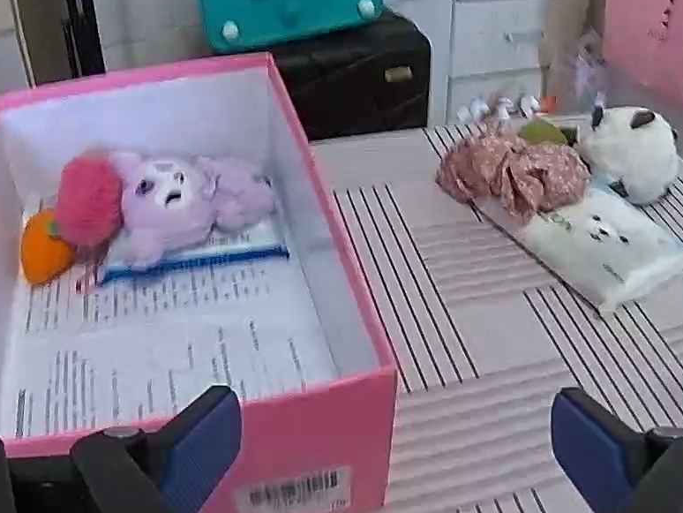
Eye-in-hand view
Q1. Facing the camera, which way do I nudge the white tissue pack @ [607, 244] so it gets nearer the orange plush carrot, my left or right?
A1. Right

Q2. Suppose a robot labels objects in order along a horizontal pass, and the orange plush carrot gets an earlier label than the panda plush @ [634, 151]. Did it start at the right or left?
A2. Left

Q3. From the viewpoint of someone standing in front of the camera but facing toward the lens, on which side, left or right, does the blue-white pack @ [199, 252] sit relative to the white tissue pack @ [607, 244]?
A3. Right

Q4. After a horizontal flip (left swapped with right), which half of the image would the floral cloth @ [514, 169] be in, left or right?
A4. Left

